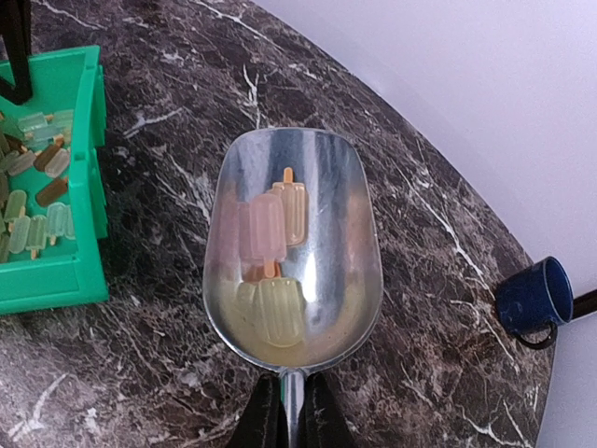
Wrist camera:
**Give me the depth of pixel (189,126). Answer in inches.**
11.8

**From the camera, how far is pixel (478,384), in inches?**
11.3

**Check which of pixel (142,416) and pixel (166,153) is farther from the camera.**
pixel (166,153)

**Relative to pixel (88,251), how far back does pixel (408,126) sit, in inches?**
12.6

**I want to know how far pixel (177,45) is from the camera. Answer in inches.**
13.9

